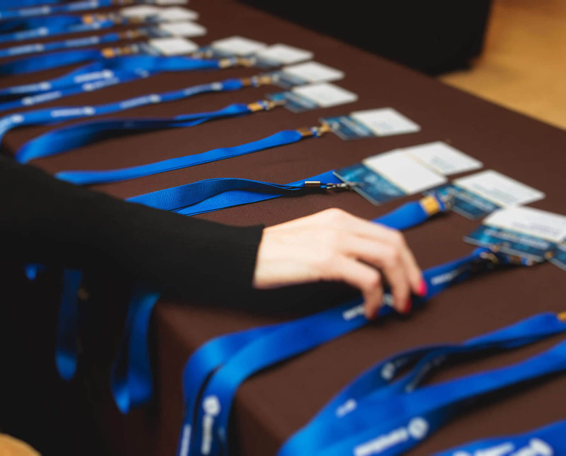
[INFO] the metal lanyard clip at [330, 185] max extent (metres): 0.055
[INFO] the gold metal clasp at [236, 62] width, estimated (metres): 0.012
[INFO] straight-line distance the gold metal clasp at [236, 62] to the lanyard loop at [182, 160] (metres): 0.351
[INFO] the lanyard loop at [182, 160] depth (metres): 0.928
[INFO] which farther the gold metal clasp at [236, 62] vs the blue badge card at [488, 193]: gold metal clasp
